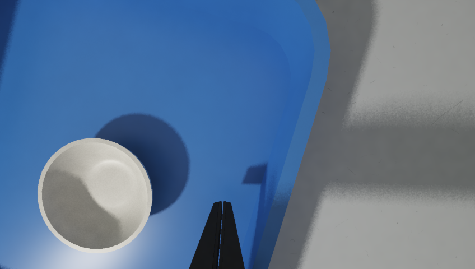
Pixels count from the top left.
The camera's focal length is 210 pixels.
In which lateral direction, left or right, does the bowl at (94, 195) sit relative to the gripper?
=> left
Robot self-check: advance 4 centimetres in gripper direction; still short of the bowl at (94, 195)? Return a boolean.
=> false
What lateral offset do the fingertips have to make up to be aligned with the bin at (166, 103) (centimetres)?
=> 4.6 centimetres left
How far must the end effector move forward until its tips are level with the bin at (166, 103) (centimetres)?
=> approx. 5.7 centimetres
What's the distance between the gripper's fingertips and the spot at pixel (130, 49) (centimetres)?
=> approx. 13.6 centimetres
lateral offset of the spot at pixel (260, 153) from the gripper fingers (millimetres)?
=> 28 millimetres right
